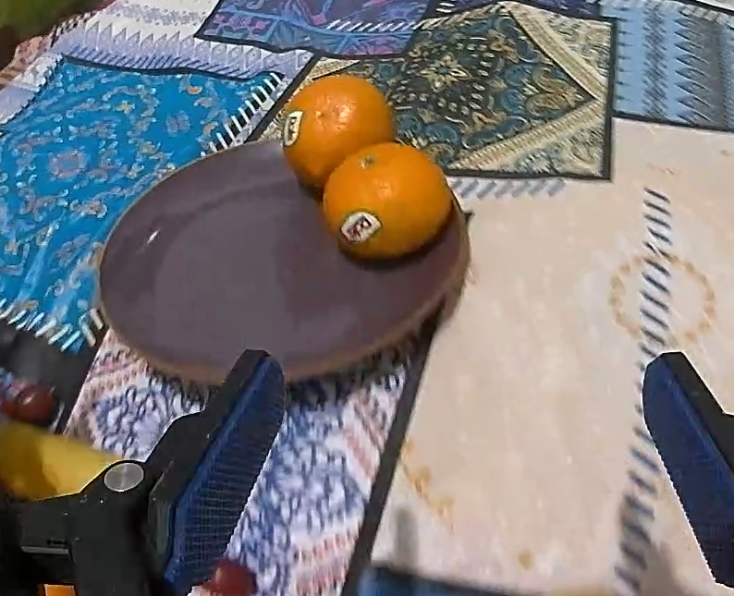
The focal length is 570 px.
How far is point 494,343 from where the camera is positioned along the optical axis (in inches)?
9.94

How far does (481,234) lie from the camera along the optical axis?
29.1 cm

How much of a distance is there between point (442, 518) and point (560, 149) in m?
0.224

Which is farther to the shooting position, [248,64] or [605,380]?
[248,64]

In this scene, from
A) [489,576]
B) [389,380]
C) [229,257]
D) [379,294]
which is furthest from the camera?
[229,257]

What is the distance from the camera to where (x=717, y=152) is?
30.3 centimetres

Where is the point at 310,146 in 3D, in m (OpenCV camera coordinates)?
(-0.032, -0.081, 0.302)

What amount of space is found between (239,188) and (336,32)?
207 mm

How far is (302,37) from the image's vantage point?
1.497ft

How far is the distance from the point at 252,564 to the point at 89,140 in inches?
13.04

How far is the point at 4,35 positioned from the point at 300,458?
3.915 ft

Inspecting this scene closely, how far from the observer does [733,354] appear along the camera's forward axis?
0.729 ft

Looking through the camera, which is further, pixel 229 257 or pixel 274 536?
pixel 229 257

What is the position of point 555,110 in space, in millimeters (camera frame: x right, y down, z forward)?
(124, -124, 352)

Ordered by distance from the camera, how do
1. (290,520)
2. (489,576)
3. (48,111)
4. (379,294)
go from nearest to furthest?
(489,576), (290,520), (379,294), (48,111)

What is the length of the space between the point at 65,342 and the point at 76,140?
18.6 cm

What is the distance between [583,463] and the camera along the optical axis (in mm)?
214

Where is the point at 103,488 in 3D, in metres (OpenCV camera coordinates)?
(-0.041, 0.030, 0.078)

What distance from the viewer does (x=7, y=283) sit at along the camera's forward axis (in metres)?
0.327

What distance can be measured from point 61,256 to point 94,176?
6.7 cm

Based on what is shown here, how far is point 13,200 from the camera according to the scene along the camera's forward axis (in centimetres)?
35.6

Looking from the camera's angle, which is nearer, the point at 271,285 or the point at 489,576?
the point at 489,576

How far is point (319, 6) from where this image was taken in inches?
18.25
